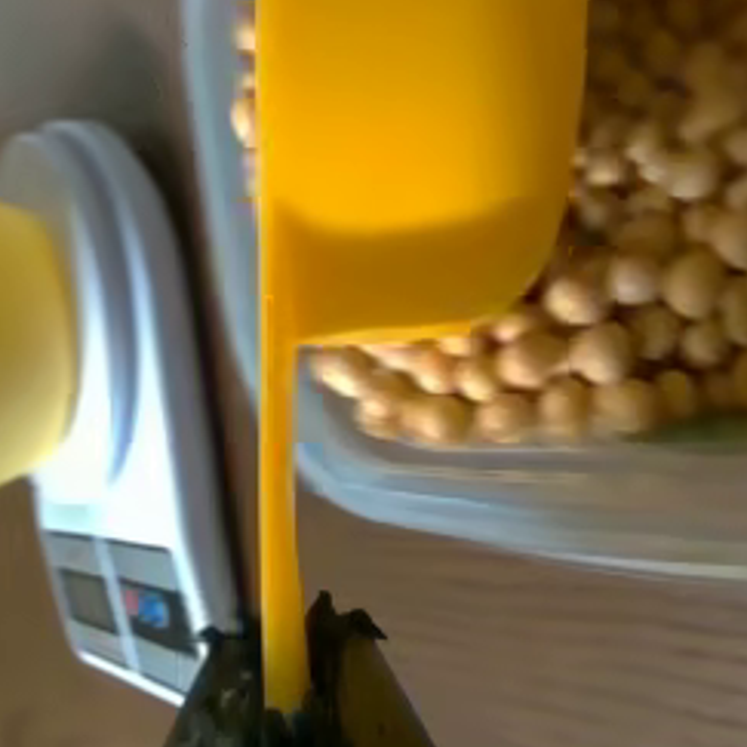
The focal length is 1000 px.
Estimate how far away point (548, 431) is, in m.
0.124
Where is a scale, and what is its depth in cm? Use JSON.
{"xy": [127, 484], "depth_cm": 35.5}
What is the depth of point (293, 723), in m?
0.080
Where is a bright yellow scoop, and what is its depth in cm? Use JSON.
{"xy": [379, 275], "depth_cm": 9.7}
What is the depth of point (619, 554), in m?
0.109
